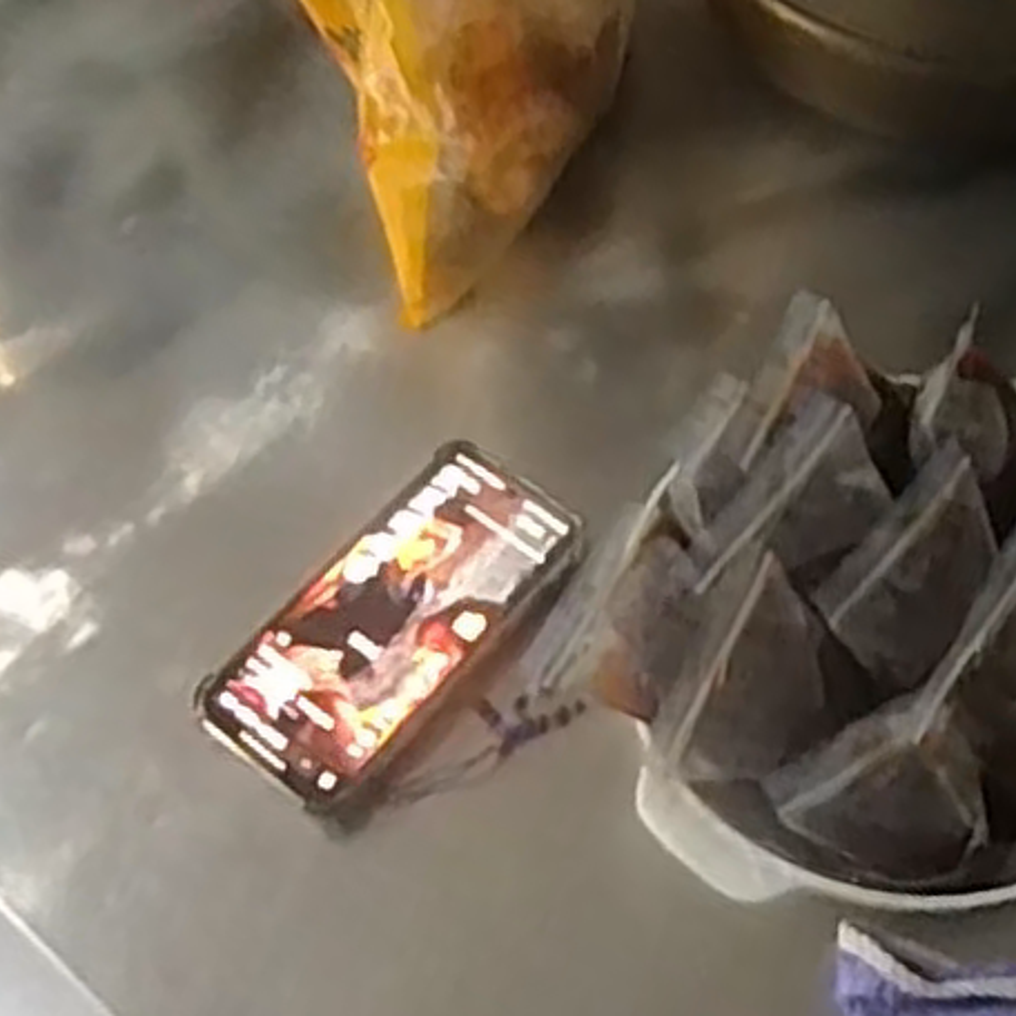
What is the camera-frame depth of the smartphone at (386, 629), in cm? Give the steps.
Edge pixels: (251, 766), (537, 486)
Actual size across the line of sight ~ 16.4 cm
Size in the image = sqrt((537 - 251)**2 + (766 - 486)**2) = 400 px
Focal length ~ 1460 px
Depth = focal length * actual size / size in the image = 1460 * 16.4 / 400 = 59.9 cm
